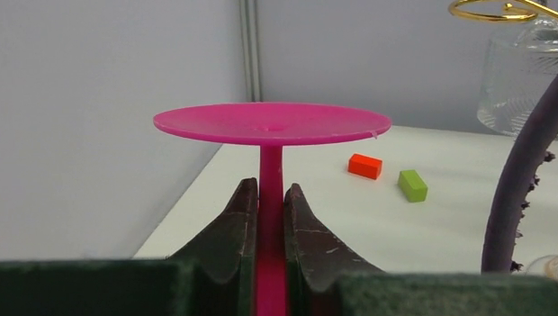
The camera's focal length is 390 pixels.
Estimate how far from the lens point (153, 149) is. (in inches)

22.1 in.

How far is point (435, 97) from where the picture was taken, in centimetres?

82.5 cm.

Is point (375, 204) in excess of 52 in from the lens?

Nope.

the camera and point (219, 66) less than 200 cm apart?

Yep.

